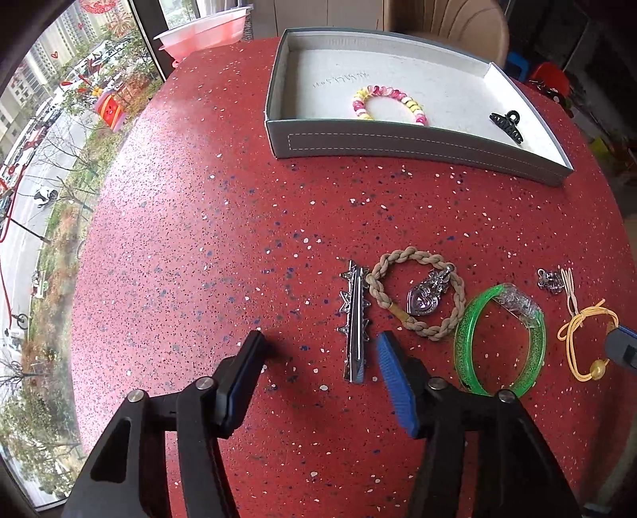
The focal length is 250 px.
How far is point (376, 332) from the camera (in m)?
0.125
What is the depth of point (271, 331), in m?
0.125
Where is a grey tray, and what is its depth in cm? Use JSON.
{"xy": [418, 141], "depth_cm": 14.0}
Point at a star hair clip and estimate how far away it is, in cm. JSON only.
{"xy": [356, 322], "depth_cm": 12.6}
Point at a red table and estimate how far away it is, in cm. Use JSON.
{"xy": [199, 223], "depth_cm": 14.3}
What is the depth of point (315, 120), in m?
0.124
